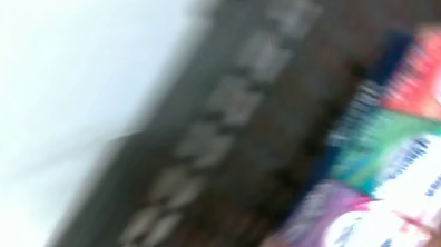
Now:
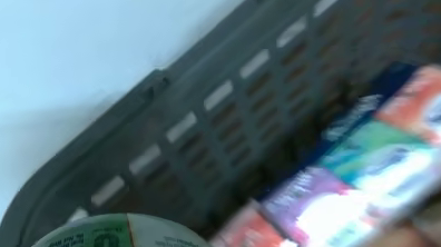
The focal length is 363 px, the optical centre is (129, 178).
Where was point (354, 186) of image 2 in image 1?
[375, 196]
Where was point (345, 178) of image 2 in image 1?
[363, 189]
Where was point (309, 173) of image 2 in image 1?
[318, 191]
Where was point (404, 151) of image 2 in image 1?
[426, 141]
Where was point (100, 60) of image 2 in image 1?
[86, 126]
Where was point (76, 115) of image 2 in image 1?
[79, 182]
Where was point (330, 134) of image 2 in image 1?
[332, 137]
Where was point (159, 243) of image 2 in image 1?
moved
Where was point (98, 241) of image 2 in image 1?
on the gripper
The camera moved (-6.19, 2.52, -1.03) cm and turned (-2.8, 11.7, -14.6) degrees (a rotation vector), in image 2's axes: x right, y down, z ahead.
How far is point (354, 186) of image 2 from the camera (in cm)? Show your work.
Match in image 1: (375, 196)
Lens distortion: small
Without the rotation = (375, 196) rotated by (2.8, -11.7, 14.6) degrees = (270, 224)
Disparity in x = 270 - 354 = -84 px
Pixels from centre = 270 - 129 = 141 px
Depth = (focal length × move right - pixels from centre × move ahead) / disparity = (363 × (-6.19) - 141 × (-1.03)) / (-84) = (-2246.97 - (-145.23)) / (-84) = -2101.74 / (-84) = 25.0 cm
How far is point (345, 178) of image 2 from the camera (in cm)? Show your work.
Match in image 1: (363, 189)
Lens distortion: small
Without the rotation = (363, 189) rotated by (2.8, -11.7, 14.6) degrees = (262, 215)
Disparity in x = 262 - 345 = -83 px
Pixels from centre = 262 - 129 = 133 px
Depth = (focal length × move right - pixels from centre × move ahead) / disparity = (363 × (-6.19) - 133 × (-1.03)) / (-83) = (-2246.97 - (-136.99)) / (-83) = -2109.98 / (-83) = 25.4 cm
